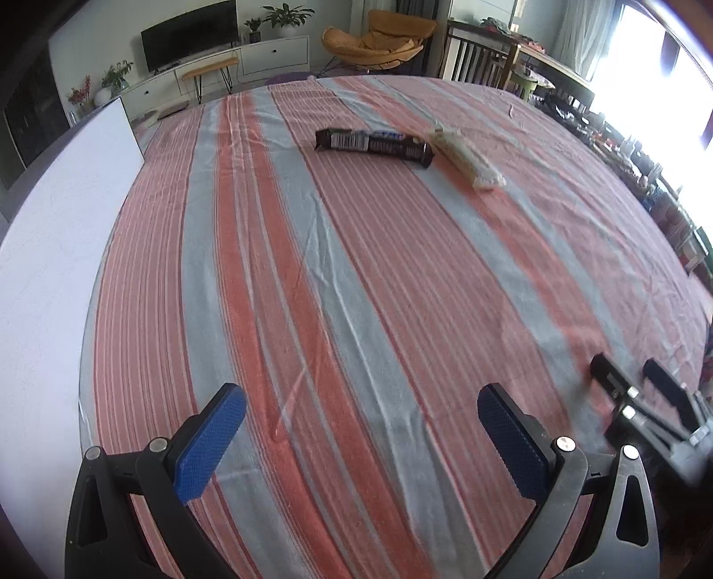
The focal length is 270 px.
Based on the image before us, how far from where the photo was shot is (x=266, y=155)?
0.21 meters

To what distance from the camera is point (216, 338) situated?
132 mm

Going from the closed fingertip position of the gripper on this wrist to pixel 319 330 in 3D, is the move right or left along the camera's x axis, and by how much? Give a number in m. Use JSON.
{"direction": "left", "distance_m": 0.021}

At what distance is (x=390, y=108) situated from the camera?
0.28 meters

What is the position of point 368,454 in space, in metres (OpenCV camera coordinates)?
(0.004, 0.067, 0.112)

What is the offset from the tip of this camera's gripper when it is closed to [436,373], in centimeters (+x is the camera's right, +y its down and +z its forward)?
(3.8, -0.1, 0.1)

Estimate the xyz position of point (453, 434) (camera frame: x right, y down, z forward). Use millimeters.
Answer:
(45, 62, 117)

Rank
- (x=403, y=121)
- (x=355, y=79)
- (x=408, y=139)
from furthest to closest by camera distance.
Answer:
(x=355, y=79), (x=403, y=121), (x=408, y=139)

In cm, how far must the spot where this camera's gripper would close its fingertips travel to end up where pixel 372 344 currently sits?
1.8

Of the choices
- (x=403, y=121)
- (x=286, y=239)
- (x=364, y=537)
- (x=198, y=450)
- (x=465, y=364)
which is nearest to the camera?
(x=198, y=450)

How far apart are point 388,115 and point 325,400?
1.026ft

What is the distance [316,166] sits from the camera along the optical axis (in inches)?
8.09

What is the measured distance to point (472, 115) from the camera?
0.31 m

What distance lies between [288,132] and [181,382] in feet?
0.82

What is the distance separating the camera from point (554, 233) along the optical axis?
19.4 cm

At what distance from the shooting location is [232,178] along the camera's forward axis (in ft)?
0.64

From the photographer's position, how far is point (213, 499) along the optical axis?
9.3 cm

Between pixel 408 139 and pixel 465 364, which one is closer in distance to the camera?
pixel 465 364

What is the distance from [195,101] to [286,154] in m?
2.39

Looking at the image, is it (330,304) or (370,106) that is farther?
(370,106)

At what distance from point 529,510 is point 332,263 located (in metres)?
0.18

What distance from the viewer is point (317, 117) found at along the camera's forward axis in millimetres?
255

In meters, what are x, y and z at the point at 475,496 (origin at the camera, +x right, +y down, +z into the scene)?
(0.056, 0.093, 0.102)

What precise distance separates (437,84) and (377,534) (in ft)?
2.02

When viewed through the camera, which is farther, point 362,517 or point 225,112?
point 225,112

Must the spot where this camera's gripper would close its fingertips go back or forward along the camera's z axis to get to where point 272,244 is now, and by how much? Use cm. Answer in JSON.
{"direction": "forward", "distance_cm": 3.3}

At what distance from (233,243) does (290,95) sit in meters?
0.29
